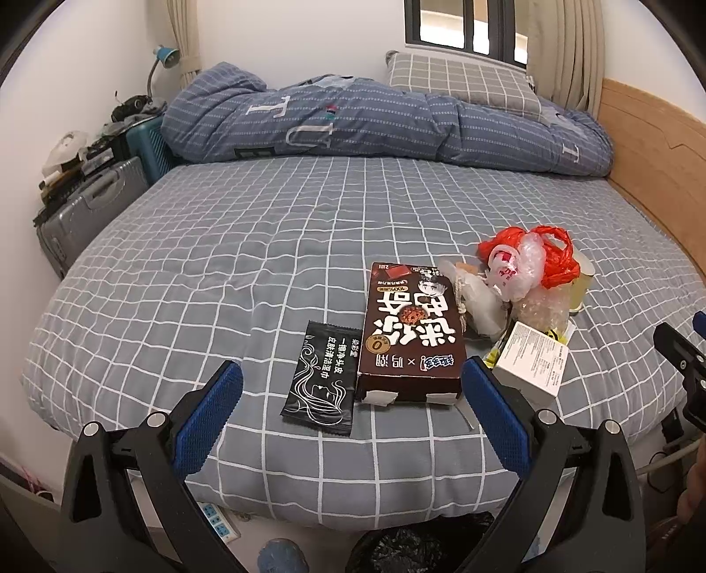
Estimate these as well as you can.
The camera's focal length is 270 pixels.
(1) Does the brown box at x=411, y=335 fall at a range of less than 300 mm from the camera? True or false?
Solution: true
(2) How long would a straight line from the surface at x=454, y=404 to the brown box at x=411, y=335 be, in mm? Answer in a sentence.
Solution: The actual distance between the surface at x=454, y=404 and the brown box at x=411, y=335 is close to 78 mm.
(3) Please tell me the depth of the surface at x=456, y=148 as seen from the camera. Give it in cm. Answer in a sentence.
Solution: The range from the camera to the surface at x=456, y=148 is 72.2 cm.
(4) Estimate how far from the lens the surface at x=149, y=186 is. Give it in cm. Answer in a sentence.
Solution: Measured from the camera, the surface at x=149, y=186 is 78.3 cm away.
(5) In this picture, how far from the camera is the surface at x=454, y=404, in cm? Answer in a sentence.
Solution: The camera is separated from the surface at x=454, y=404 by 21.8 cm.
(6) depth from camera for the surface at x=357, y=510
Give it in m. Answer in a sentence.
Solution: Relative to the camera, the surface at x=357, y=510 sits at a depth of 0.172 m.
